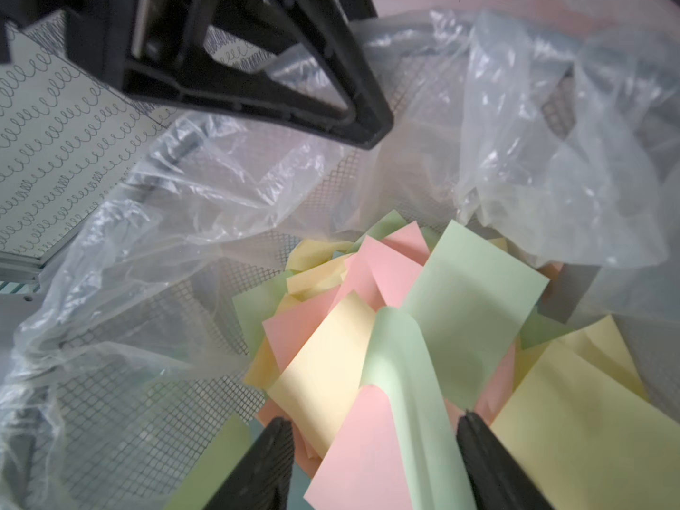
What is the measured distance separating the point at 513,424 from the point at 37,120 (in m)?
0.599

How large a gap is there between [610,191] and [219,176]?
12.5cm

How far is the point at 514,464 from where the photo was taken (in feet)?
0.234

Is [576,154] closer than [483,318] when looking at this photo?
Yes

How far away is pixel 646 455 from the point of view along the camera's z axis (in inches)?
3.84

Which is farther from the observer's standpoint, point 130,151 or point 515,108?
point 130,151

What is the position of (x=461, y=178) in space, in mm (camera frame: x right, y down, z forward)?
(46, -27, 115)

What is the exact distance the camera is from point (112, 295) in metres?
0.128

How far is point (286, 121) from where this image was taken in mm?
107

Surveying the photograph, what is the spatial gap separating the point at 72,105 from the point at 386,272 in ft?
1.637

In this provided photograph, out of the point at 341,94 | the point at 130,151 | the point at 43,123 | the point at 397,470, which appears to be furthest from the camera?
the point at 130,151

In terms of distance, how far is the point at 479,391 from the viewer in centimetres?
13.9

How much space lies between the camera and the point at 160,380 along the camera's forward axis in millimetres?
155

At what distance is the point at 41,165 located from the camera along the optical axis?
0.490 m

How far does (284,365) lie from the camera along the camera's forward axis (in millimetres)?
178

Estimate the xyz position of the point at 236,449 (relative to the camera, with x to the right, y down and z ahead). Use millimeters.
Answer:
(-53, 95, 175)

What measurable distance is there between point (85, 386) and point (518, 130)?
0.568 feet
